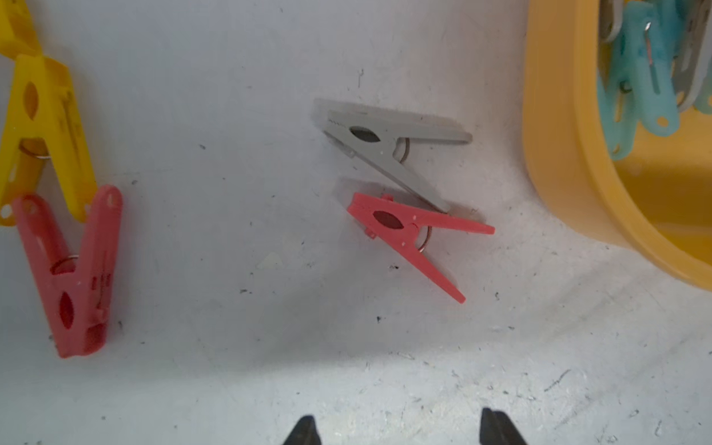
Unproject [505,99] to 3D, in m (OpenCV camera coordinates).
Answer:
(0.061, -0.046, 0.149)

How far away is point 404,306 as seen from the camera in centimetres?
15.1

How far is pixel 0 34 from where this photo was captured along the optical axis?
0.450 feet

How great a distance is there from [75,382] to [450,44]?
185mm

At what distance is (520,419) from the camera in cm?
15.4

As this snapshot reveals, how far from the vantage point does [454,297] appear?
5.73 inches

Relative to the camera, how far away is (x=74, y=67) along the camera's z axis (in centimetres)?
14.8

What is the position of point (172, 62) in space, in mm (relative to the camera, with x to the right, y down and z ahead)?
(-67, -56, 149)

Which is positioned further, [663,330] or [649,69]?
[663,330]

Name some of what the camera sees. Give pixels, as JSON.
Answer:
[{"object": "box wall", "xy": [556, 104]}]

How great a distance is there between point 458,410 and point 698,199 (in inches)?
5.10

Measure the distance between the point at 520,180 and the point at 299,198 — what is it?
0.088 meters

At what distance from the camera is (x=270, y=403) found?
0.152 metres

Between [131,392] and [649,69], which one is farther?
[131,392]

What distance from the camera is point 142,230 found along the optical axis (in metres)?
0.150

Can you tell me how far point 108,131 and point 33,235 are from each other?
0.041 metres

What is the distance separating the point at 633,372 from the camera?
0.507 feet
